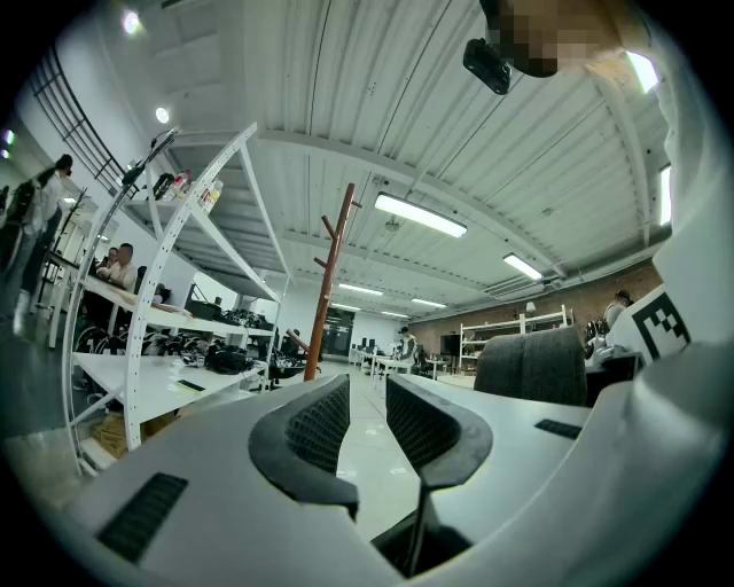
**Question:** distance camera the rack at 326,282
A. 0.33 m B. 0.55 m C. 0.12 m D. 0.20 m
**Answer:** B. 0.55 m

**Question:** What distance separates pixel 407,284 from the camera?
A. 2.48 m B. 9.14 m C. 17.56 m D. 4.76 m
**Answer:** D. 4.76 m

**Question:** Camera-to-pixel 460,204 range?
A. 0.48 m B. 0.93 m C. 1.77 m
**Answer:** C. 1.77 m

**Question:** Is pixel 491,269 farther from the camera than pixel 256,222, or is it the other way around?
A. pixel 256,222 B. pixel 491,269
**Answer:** B. pixel 491,269

